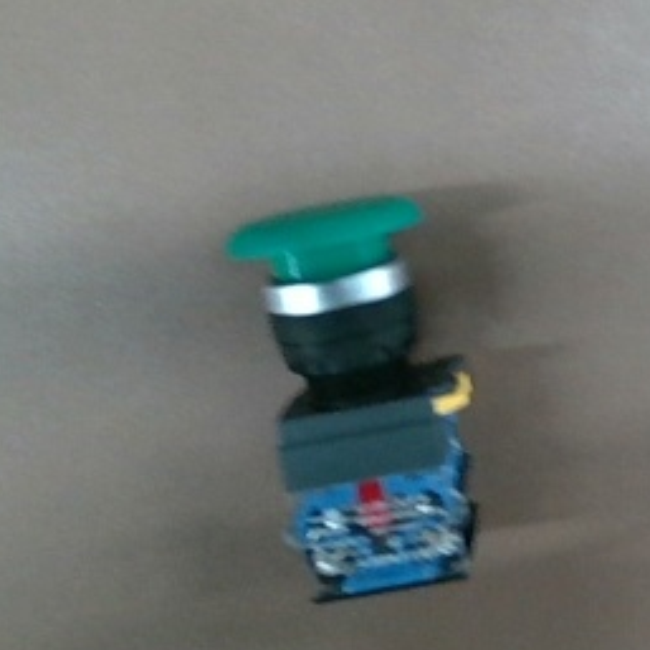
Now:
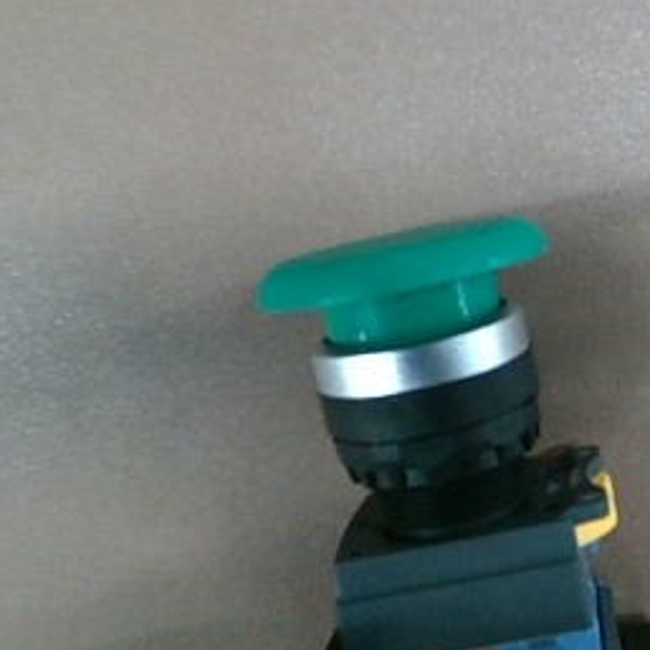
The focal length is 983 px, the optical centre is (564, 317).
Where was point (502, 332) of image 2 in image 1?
[390, 274]
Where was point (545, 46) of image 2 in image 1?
[426, 72]
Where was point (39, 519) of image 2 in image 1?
[47, 411]
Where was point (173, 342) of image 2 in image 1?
[149, 282]
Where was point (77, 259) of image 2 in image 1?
[78, 218]
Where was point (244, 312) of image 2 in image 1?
[202, 261]
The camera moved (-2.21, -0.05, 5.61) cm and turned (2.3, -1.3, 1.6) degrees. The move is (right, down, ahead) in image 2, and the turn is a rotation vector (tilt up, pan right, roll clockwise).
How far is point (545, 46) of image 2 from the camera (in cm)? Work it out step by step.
Match in image 1: (426, 72)
Lens distortion: small
Corrected for the turn = (426, 72) rotated by (-2.3, 1.3, -1.6) degrees = (444, 118)
Disparity in x = 444 − 545 = -101 px
Pixels from centre = 444 − 564 = -120 px
Depth = (focal length × move right − pixels from centre × move ahead) / disparity = (983 × (-2.21) − (-120) × 5.61) / (-101) = (-2172.43 − (-673.2)) / (-101) = -1499.23 / (-101) = 14.8 cm
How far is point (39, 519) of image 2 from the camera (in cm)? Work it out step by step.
Match in image 1: (47, 411)
Lens distortion: small
Corrected for the turn = (47, 411) rotated by (-2.3, 1.3, -1.6) degrees = (76, 464)
Disparity in y = 464 − 519 = -55 px
Pixels from centre = 464 − 317 = 147 px
Depth = (focal length × move down − pixels from centre × move ahead) / disparity = (983 × (-0.05) − 147 × 5.61) / (-55) = (-49.15 − 824.67) / (-55) = -873.82 / (-55) = 15.9 cm
